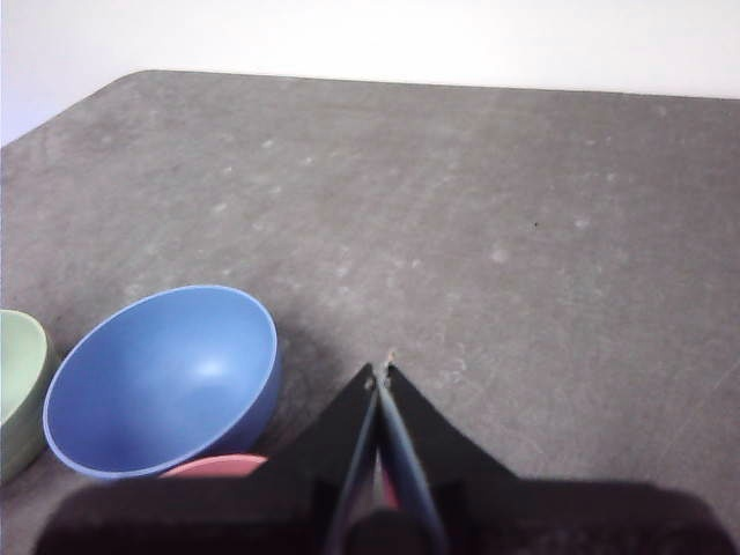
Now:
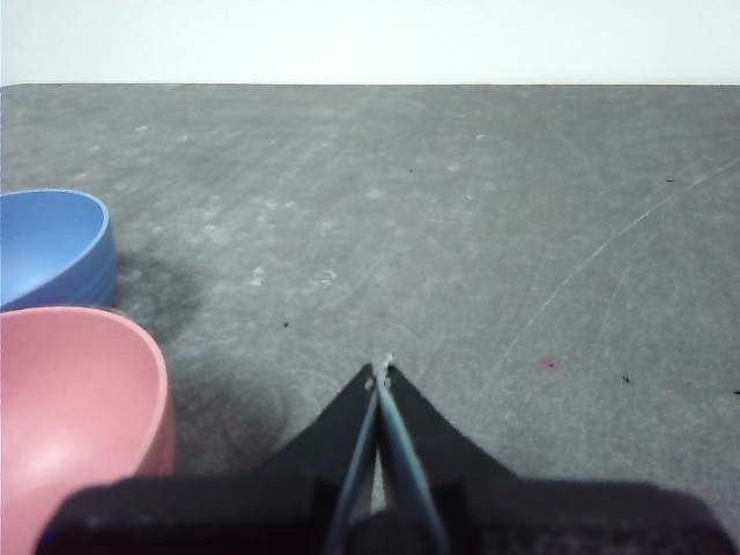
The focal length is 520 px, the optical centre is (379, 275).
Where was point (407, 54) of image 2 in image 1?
[532, 57]
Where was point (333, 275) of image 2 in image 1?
[463, 366]
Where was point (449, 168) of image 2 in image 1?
[577, 223]
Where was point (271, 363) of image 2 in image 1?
hidden
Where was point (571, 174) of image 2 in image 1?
[713, 244]
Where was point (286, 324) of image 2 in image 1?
hidden
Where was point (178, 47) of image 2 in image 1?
[295, 43]
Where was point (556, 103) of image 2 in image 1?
[699, 128]
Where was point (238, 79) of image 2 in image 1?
[353, 75]
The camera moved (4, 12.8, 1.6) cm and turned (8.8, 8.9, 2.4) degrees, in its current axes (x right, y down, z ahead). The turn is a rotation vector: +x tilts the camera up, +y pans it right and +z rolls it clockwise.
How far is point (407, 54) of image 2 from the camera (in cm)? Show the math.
Same point in image 1: (532, 57)
Lens distortion: small
With the camera's turn undone = (532, 57) rotated by (-8.8, -8.9, -2.4) degrees = (435, 147)
Disparity in y = 147 - 54 = 93 px
Pixels from centre = 147 - 275 = -128 px
Depth = (focal length * move down - pixels from centre * move ahead) / disparity = (520 * 12.8 - (-128) * 1.6) / 93 = (6656 - (-204.8)) / 93 = 6860.8 / 93 = 73.8 cm
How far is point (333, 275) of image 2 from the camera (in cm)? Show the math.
Same point in image 1: (463, 366)
Lens distortion: small
With the camera's turn undone = (463, 366) rotated by (-8.8, -8.9, -2.4) degrees = (389, 447)
Disparity in y = 447 - 275 = 172 px
Pixels from centre = 447 - 275 = 172 px
Depth = (focal length * move down - pixels from centre * move ahead) / disparity = (520 * 12.8 - 172 * 1.6) / 172 = (6656 - 275.2) / 172 = 6380.8 / 172 = 37.1 cm
